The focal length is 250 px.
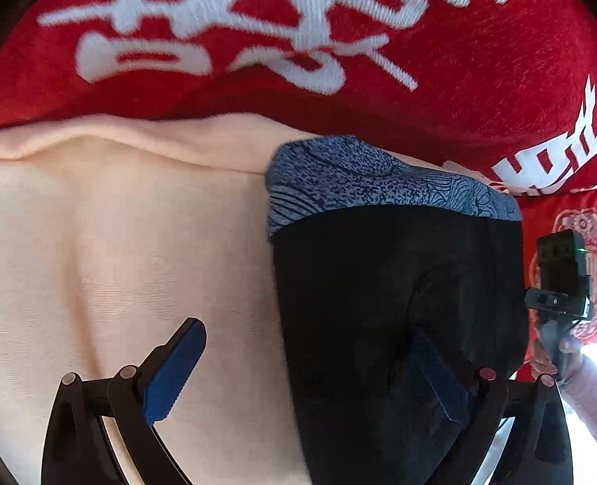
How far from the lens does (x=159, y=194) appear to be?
12.9 centimetres

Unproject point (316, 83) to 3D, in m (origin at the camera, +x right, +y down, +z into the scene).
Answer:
(0.009, -0.086, 0.112)

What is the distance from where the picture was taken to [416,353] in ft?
0.30

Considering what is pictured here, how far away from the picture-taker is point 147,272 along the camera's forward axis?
0.12 metres

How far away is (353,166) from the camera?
0.324 ft

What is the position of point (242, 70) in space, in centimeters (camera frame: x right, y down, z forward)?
(-2.8, -8.5, 9.7)

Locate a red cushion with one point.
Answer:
(582, 225)

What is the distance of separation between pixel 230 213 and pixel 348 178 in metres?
0.08

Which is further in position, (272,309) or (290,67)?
(272,309)

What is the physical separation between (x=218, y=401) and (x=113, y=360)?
71 mm

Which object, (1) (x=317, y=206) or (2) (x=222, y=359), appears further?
(2) (x=222, y=359)

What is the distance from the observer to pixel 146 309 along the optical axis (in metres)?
0.12

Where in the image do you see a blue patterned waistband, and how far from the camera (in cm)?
[367, 181], 9.7 cm

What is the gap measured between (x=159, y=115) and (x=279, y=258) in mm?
115

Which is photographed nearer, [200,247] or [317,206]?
[317,206]

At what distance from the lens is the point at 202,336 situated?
103mm

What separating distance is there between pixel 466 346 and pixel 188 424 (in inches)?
7.11

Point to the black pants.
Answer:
(387, 296)

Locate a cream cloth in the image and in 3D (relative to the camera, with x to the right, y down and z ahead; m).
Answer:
(125, 256), at (-0.101, 0.007, 0.117)

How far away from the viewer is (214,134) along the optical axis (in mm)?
136

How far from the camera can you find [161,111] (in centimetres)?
11.5
